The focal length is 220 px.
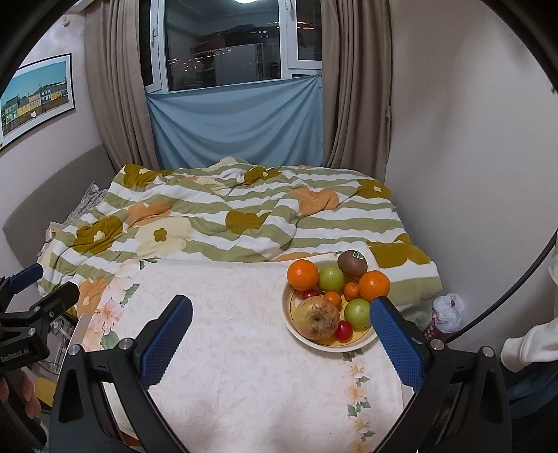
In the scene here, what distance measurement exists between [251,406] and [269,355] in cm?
9.4

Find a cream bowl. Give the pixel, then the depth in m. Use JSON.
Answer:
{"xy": [288, 321], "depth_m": 0.335}

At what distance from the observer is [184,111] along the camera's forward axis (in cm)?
127.2

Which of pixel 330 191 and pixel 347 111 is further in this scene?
pixel 347 111

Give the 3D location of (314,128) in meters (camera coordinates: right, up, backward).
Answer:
(0.250, 0.798, -1.389)

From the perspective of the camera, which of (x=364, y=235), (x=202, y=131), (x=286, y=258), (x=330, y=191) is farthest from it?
(x=202, y=131)

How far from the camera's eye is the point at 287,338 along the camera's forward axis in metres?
0.340

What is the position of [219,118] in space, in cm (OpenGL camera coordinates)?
(-43.3, 86.5, -133.6)

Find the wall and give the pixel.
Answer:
(470, 157)

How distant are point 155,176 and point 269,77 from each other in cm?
99.4

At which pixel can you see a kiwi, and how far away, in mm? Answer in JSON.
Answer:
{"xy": [352, 262], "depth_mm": 374}

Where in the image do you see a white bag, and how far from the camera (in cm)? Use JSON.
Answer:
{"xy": [448, 310], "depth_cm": 58.2}

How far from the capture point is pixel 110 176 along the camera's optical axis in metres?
1.283

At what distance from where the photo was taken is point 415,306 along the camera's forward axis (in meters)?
0.543

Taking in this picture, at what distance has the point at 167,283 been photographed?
0.434 meters

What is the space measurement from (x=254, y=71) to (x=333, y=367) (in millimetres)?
1615

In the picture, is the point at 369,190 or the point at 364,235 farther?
the point at 369,190

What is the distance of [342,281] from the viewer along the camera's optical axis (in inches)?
14.91

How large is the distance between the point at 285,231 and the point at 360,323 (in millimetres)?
522

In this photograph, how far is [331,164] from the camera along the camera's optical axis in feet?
4.620

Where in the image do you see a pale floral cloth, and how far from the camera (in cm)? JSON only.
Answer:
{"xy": [237, 335], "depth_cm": 34.6}

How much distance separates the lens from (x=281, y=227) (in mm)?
797

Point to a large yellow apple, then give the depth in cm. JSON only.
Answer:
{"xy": [316, 319], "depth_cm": 29.9}
